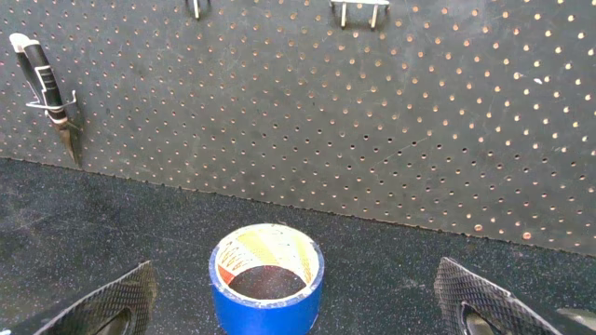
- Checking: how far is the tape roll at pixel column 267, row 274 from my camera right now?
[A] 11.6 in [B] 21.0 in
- A
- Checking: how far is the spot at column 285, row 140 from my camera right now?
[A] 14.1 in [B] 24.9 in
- A
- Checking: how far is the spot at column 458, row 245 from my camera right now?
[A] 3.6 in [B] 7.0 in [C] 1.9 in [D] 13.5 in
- D
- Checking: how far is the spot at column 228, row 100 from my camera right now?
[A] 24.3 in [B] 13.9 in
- B
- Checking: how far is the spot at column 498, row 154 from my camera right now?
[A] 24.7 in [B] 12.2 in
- B
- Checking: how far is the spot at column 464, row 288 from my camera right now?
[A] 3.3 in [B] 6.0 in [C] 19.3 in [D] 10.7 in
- A
